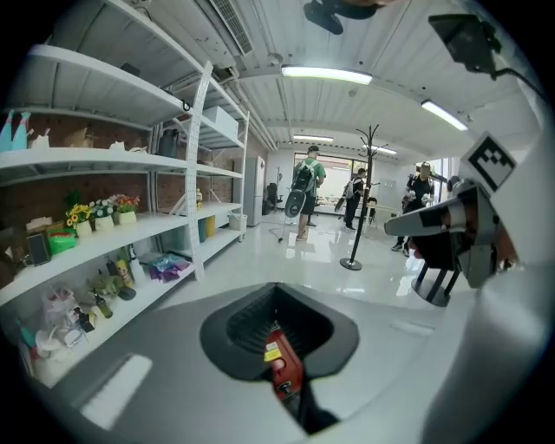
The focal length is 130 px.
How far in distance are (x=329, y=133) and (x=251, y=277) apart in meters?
4.199

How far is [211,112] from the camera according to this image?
949 millimetres

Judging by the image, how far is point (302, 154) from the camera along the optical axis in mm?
4568

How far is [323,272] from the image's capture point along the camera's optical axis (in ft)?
4.205

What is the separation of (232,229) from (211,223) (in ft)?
1.498

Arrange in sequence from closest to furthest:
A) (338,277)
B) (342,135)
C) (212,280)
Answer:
(212,280), (338,277), (342,135)

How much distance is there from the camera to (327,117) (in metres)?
2.533

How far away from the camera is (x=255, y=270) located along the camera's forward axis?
125.2cm

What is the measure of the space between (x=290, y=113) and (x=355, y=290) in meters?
3.637

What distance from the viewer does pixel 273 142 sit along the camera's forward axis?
3.901 meters

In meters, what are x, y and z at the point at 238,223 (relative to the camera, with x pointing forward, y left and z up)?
(1.806, 0.560, 0.001)

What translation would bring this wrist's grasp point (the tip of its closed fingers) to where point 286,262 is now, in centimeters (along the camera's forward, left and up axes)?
(134.4, -9.3, -39.1)

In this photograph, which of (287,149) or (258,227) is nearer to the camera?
(258,227)

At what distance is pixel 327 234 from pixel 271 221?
138.1 cm

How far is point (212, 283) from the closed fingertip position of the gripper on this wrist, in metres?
1.125

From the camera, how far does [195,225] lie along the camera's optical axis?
0.911 meters

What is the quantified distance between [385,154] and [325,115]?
10.694ft

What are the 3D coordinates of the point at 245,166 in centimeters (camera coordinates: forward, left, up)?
(233.7, 60.5, 109.1)

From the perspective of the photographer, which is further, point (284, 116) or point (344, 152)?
point (344, 152)

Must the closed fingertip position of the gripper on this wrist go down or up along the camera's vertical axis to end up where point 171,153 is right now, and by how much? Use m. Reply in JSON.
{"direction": "up", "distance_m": 0.491}

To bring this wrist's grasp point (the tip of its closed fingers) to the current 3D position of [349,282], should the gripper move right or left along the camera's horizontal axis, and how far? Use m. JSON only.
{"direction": "right", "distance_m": 0.692}

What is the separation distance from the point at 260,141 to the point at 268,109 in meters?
1.362

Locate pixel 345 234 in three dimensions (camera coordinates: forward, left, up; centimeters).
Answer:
(265.1, -147.0, -24.4)

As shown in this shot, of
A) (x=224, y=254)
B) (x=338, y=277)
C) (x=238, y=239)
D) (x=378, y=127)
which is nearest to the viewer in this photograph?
(x=338, y=277)

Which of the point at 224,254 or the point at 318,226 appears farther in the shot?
the point at 318,226

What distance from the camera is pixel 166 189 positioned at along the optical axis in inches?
45.20

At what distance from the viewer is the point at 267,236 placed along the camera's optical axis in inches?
87.68
